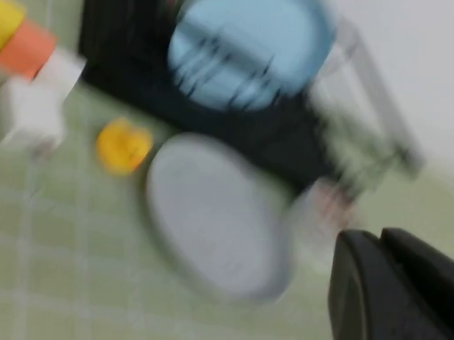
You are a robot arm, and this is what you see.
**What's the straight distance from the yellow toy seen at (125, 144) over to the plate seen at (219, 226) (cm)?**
14.0 cm.

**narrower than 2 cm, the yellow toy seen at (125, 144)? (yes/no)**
No.

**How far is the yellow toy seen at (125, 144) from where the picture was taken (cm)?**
48.6 cm.

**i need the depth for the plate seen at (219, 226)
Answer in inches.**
21.6 in.

